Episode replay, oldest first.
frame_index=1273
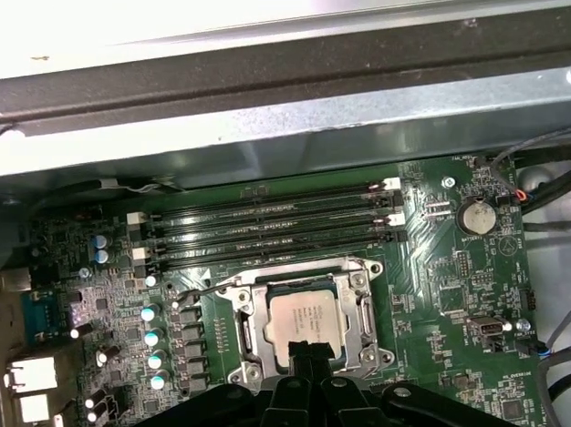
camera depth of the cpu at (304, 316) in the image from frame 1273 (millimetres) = 212
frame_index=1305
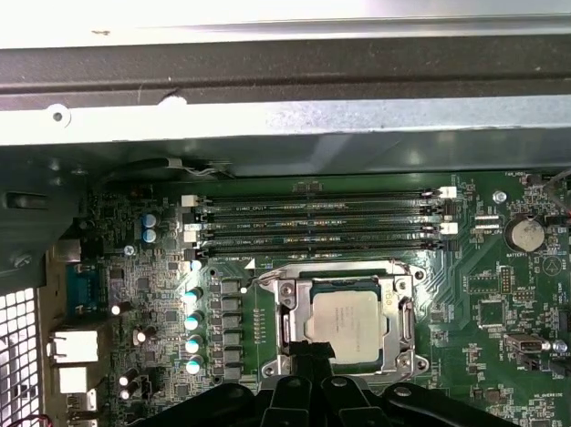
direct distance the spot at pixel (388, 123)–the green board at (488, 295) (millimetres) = 196
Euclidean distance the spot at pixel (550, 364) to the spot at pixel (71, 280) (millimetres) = 295
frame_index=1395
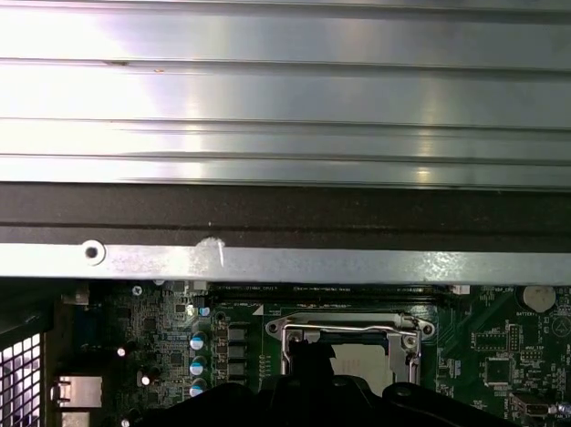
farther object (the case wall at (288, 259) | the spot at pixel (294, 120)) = spot at pixel (294, 120)
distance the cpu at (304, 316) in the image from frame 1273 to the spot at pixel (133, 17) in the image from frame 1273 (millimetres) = 228
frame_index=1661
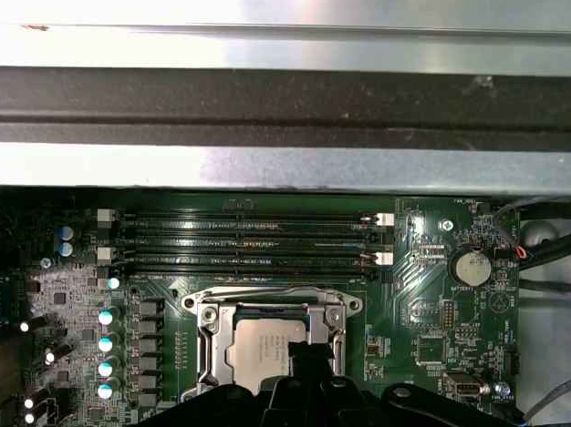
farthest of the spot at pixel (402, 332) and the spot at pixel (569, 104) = spot at pixel (402, 332)
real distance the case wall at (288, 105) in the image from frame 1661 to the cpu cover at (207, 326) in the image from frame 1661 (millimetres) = 173
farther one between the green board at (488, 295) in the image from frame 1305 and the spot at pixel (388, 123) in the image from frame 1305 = green board at (488, 295) in the image from frame 1305
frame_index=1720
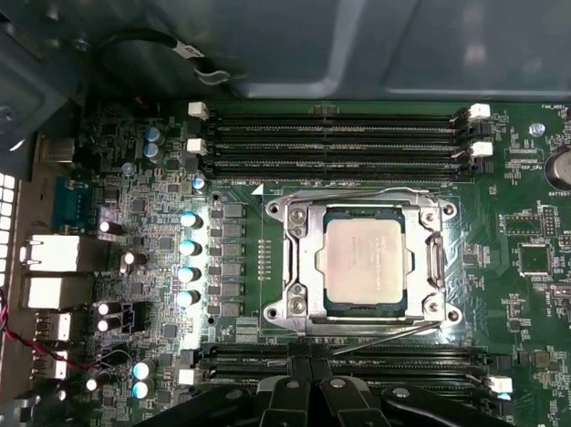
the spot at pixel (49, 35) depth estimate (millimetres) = 143
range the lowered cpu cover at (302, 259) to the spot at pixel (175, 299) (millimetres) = 71
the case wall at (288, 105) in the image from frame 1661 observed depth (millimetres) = 56
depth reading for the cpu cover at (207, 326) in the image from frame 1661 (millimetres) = 203
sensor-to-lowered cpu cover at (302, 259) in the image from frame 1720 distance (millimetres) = 187
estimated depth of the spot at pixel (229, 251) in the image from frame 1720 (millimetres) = 187
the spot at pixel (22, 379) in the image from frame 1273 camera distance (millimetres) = 189
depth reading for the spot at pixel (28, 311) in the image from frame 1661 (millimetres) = 206
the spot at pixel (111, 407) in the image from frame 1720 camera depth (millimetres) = 184
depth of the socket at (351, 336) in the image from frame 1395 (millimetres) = 213
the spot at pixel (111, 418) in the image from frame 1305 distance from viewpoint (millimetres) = 217
